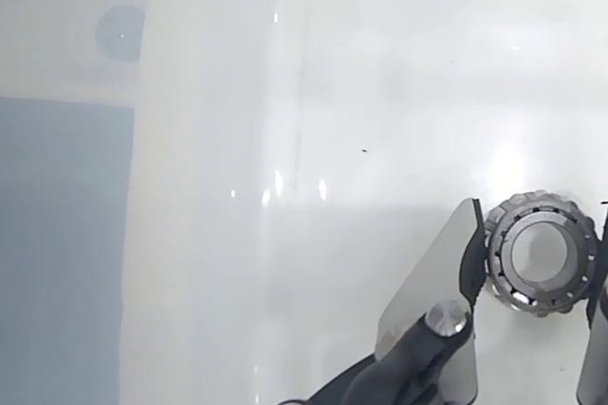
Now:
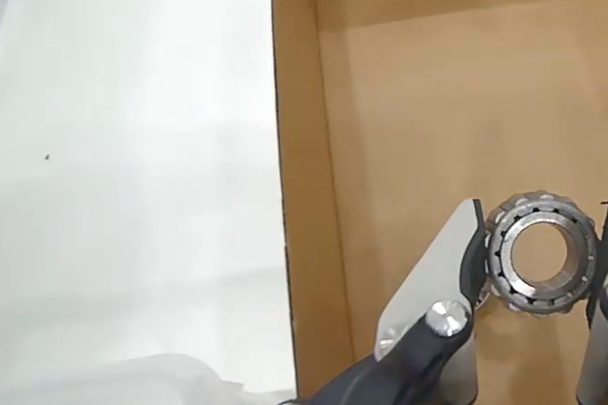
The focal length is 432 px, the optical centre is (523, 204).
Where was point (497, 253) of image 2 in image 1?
moved
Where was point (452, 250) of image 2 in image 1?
moved
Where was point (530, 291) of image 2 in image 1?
moved
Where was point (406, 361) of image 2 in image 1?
on the gripper
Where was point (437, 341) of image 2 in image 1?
on the gripper
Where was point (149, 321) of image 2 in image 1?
out of view
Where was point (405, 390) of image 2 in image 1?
on the gripper
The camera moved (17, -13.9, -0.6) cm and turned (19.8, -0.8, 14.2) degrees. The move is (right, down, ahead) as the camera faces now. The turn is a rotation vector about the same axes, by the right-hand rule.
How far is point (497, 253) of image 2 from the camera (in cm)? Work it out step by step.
Match in image 1: it moved, so can't triangulate
Depth ≈ 11.9 cm
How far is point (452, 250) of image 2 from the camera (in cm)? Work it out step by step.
Match in image 1: it moved, so can't triangulate
Depth ≈ 10.8 cm
